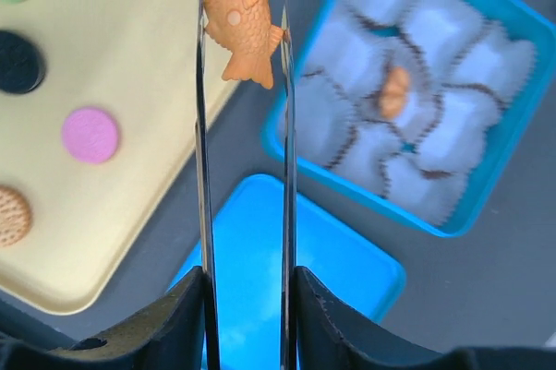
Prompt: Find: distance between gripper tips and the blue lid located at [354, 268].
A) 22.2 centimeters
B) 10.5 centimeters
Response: A) 22.2 centimeters

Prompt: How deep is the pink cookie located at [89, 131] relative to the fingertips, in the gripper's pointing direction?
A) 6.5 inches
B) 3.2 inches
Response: A) 6.5 inches

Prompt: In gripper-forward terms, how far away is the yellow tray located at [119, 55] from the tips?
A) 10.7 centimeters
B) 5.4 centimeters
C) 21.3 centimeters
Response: C) 21.3 centimeters

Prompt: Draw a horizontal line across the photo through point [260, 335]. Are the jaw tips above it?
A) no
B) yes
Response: B) yes

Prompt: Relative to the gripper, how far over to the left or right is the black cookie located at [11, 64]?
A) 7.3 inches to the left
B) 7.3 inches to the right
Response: A) 7.3 inches to the left

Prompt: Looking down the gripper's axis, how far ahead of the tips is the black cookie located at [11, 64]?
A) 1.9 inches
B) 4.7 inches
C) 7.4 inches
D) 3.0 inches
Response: C) 7.4 inches

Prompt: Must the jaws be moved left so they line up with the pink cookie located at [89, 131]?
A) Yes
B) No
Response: A) Yes

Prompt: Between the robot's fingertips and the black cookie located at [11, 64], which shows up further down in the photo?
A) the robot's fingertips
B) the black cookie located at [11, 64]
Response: A) the robot's fingertips

